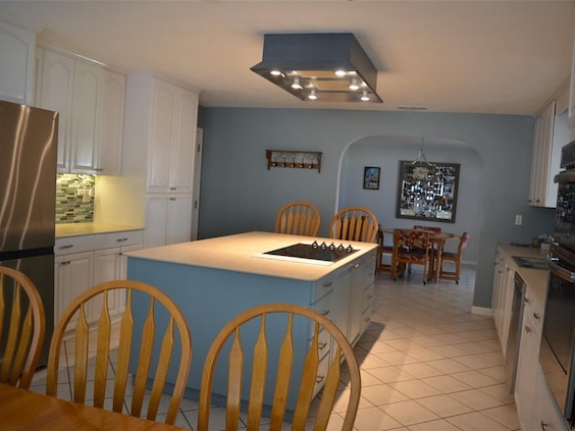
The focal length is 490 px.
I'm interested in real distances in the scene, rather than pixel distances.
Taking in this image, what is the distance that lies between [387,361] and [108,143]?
316 cm

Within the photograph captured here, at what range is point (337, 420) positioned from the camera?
2841 millimetres

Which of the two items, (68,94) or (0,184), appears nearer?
(0,184)

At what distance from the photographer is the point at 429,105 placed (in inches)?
205

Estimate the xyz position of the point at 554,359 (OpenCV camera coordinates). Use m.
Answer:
(1.01, 0.55, 1.85)

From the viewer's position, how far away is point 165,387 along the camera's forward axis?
10.0ft

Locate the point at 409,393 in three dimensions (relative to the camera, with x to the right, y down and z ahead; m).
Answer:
(0.82, 1.20, 3.30)

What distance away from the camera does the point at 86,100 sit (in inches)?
168

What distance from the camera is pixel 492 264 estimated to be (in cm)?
543

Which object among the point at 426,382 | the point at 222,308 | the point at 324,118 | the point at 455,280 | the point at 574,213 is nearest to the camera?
the point at 574,213

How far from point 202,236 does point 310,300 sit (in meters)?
4.19

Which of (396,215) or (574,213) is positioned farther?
(396,215)

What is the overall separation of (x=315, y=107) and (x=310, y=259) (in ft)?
10.6

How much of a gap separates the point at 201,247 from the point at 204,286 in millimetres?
688

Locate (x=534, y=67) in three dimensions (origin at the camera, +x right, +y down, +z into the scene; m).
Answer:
(1.76, -1.05, 3.48)

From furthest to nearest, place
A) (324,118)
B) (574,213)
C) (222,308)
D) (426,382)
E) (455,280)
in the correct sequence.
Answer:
(455,280) → (324,118) → (426,382) → (222,308) → (574,213)

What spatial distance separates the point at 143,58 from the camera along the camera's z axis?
161 inches

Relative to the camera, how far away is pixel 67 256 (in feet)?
12.4

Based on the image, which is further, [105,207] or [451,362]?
[105,207]

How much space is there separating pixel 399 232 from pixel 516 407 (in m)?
4.38

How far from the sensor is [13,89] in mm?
3316

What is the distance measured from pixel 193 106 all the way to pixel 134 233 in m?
1.59

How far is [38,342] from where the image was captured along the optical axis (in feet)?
4.77
